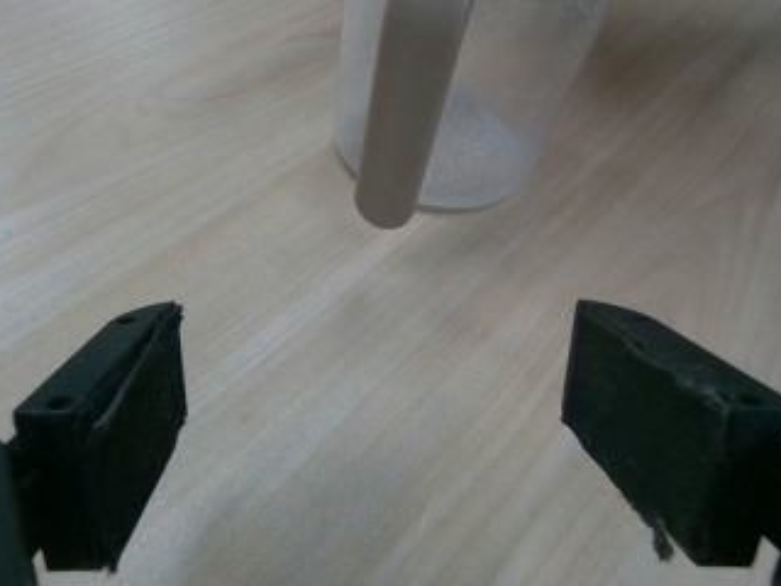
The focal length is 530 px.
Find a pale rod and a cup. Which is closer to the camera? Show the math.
Pale rod: pixel (403, 120), depth: about 12.7 cm
Cup: pixel (499, 120), depth: about 16.1 cm
Compare the depths: 12.7 < 16.1
Answer: pale rod
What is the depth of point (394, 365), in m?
0.152
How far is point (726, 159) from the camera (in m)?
0.225
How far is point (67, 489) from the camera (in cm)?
6.3
